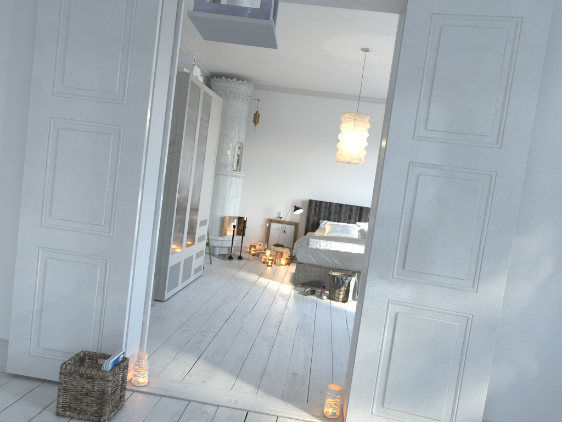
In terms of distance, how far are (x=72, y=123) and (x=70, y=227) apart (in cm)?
57

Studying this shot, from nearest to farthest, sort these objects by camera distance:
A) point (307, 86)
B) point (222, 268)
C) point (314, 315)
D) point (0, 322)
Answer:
point (0, 322) → point (314, 315) → point (222, 268) → point (307, 86)

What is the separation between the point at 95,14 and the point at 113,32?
0.14 metres

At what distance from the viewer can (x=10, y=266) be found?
2.82 meters

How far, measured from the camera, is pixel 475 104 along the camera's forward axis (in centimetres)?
238

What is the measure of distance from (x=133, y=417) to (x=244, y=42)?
1.98 metres

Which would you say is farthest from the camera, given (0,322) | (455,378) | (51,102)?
(0,322)

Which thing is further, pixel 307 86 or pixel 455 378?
pixel 307 86

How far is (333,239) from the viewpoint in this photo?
6.79 m

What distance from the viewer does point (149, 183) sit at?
9.14ft

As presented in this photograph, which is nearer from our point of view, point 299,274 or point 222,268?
point 299,274

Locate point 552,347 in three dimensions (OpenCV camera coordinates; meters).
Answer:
(1.43, 0.67, 2.56)

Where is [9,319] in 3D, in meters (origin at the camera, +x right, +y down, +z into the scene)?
(-1.58, 0.58, 2.84)

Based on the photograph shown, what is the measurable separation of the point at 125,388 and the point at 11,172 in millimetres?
1378

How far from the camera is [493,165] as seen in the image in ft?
7.80

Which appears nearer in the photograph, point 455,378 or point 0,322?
point 455,378

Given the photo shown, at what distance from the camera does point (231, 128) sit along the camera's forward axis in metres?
7.56

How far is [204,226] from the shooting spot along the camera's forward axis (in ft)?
19.2

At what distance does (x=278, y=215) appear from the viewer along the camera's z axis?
8.28 m

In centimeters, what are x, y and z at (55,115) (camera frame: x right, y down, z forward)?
(-123, -57, 264)

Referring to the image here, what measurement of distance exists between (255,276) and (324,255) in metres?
1.02

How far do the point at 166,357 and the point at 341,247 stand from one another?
3194mm

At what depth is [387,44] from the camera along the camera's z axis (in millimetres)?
4978
